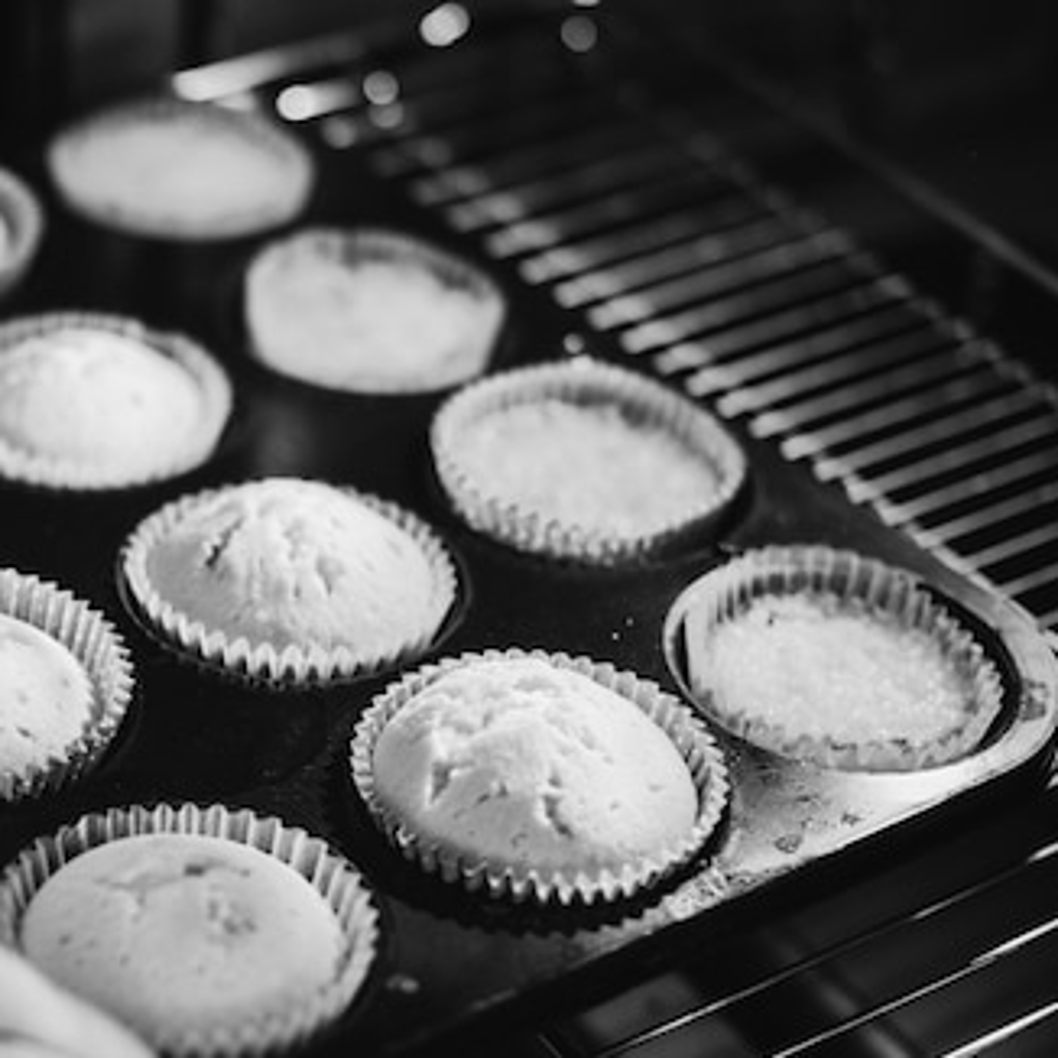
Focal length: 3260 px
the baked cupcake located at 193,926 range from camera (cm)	59.9
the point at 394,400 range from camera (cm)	73.0
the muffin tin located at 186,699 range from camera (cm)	65.1
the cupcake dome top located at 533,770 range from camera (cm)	62.2
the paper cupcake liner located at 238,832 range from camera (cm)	62.5
